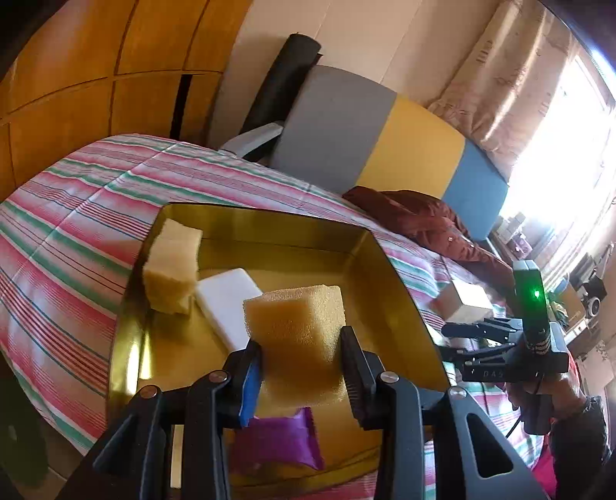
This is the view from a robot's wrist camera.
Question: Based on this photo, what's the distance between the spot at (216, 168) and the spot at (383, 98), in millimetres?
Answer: approx. 797 mm

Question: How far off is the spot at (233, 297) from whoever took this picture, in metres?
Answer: approx. 0.208 m

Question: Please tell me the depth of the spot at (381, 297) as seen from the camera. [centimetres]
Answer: approx. 28.9 cm

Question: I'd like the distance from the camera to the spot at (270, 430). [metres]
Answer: approx. 0.133 m

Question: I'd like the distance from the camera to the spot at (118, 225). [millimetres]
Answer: approx. 240 mm

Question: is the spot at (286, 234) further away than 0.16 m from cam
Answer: yes

